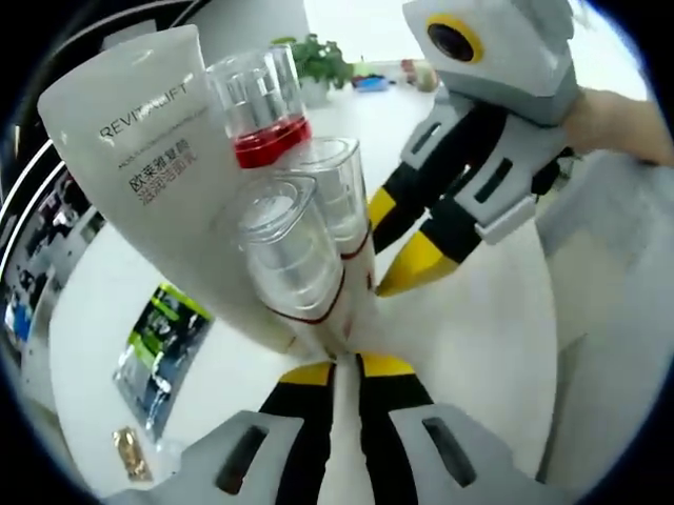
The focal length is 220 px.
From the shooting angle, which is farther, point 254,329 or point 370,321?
point 370,321

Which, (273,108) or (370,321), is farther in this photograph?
(370,321)

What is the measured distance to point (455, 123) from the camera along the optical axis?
10.0 cm

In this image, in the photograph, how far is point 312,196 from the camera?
0.06m

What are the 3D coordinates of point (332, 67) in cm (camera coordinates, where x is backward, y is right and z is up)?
(-62.6, -3.7, 68.7)

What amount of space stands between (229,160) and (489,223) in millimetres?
107

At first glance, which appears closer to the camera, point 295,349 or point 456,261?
point 456,261

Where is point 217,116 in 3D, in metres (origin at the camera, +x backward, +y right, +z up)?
(-0.058, -0.043, 0.047)

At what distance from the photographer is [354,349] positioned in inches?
5.69

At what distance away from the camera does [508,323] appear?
0.13 m

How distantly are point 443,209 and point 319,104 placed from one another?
2.877 ft

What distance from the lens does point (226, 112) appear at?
0.07m

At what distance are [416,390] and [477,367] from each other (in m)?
0.09

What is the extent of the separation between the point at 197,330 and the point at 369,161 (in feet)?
1.04

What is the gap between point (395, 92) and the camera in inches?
32.21

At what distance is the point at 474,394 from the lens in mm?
105

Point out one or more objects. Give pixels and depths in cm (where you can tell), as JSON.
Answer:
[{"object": "potted plant", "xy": [316, 63], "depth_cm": 58.5}, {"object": "red-based jar", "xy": [263, 105], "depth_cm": 7.2}, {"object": "green packet", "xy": [159, 337], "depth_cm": 16.1}, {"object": "white REVITALIFT tube", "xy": [159, 159]}, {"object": "white table", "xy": [474, 327], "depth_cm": 13.7}]

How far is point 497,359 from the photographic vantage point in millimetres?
116
